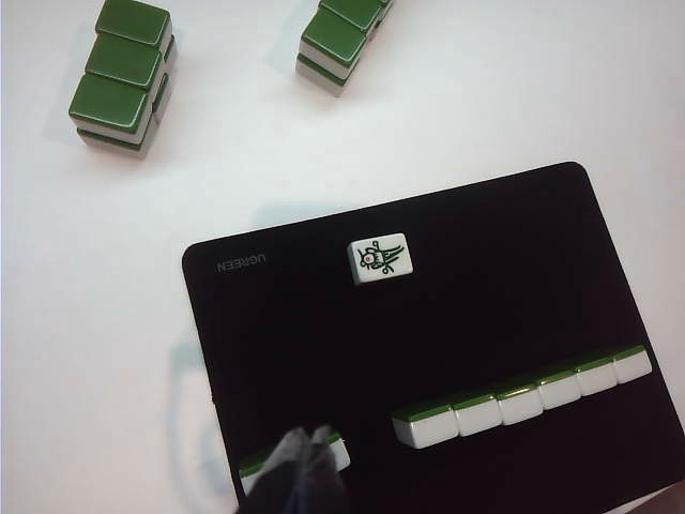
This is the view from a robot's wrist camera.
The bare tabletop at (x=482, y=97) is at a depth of 0.45 m.
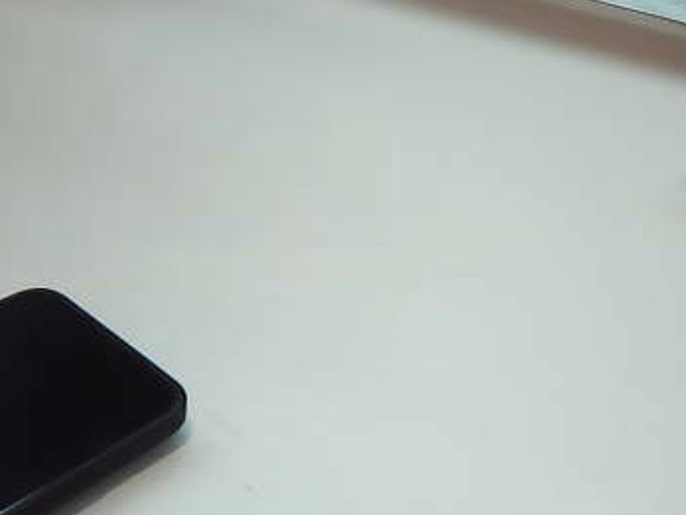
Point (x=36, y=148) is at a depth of 0.40 m.
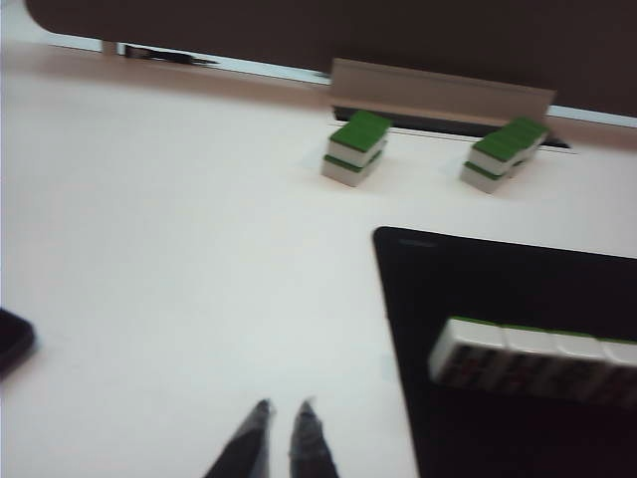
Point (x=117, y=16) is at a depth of 0.62 m.
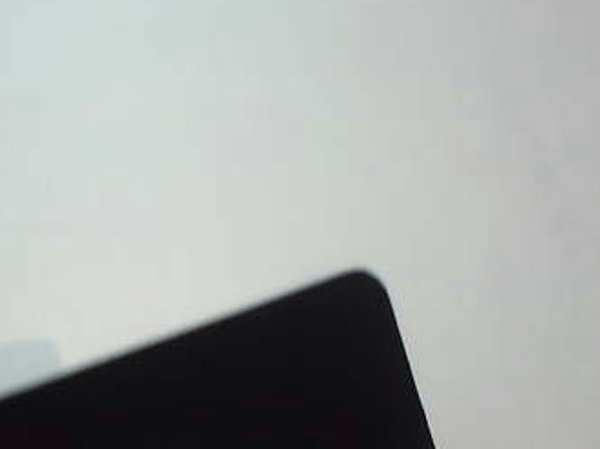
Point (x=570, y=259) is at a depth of 0.42 m.
